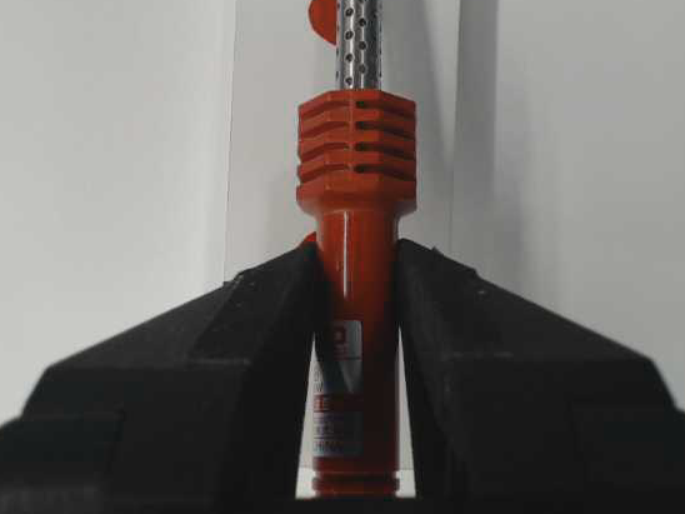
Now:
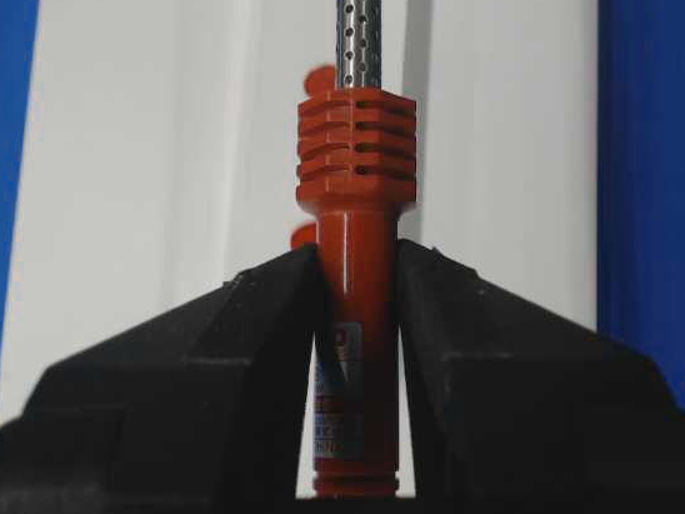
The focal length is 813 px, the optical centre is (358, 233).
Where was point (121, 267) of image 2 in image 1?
[48, 286]
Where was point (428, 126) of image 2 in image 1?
[483, 61]
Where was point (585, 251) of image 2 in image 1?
out of view
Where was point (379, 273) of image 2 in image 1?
moved
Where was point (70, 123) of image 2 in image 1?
out of view
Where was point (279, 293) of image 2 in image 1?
on the gripper
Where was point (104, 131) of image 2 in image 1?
[12, 88]
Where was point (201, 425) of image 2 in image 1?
on the gripper
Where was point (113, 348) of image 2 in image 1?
on the gripper
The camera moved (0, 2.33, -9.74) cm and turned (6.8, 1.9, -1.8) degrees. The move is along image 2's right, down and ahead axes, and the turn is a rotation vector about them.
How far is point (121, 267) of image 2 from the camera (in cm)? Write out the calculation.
Same point in image 1: (48, 286)
Lens distortion: small
Corrected for the turn = (48, 286) rotated by (-6.8, -1.9, 1.8) degrees = (9, 375)
Disparity in x = 9 - 121 = -112 px
Pixels from centre = 9 - 358 = -349 px
Depth = (focal length * move right - pixels from centre * move ahead) / disparity = (813 * 0 - (-349) * (-9.74)) / (-112) = (0 - 3399.26) / (-112) = -3399.26 / (-112) = 30.4 cm
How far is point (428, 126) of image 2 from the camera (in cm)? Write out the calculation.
Same point in image 1: (483, 61)
Lens distortion: small
Corrected for the turn = (483, 61) rotated by (-6.8, -1.9, 1.8) degrees = (457, 164)
Disparity in y = 164 - 126 = 38 px
Pixels from centre = 164 - 233 = -69 px
Depth = (focal length * move down - pixels from centre * move ahead) / disparity = (813 * 2.33 - (-69) * (-9.74)) / 38 = (1894.29 - 672.06) / 38 = 1222.23 / 38 = 32.2 cm
